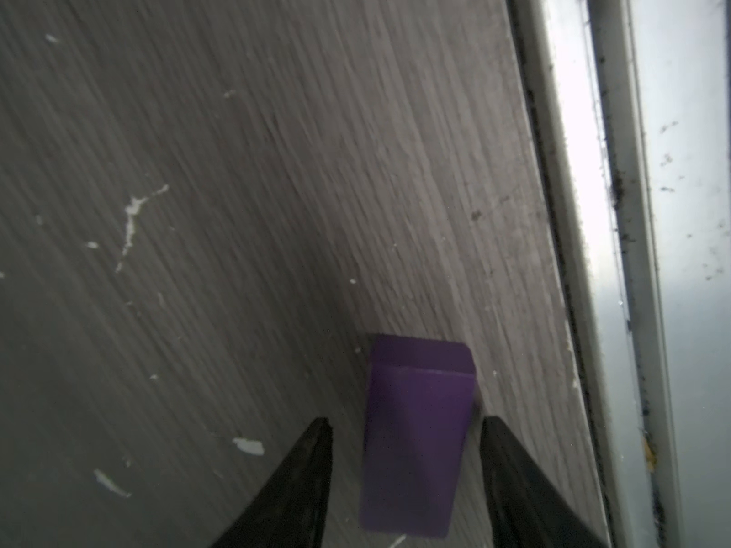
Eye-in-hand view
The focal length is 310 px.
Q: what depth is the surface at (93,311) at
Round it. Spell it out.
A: Four inches
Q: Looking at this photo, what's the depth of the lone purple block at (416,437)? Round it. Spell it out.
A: Three inches
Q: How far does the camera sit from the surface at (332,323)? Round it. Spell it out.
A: Four inches
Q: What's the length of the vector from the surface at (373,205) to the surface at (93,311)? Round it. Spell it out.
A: Four inches
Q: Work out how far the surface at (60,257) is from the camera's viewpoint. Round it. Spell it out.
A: Four inches
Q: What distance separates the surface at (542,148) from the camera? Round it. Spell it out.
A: Three inches
